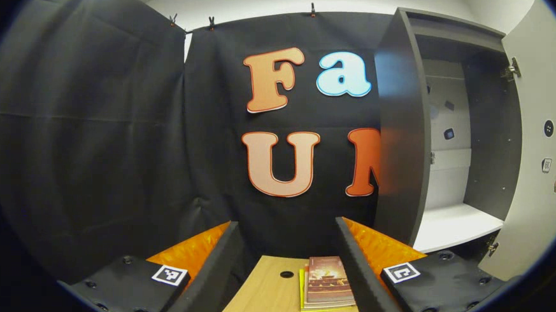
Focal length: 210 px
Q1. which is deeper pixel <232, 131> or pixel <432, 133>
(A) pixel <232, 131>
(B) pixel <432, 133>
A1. A

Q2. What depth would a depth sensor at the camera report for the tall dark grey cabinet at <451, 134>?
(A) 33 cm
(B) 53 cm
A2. B

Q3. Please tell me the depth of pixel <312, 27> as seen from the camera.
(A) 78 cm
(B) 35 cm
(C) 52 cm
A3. A

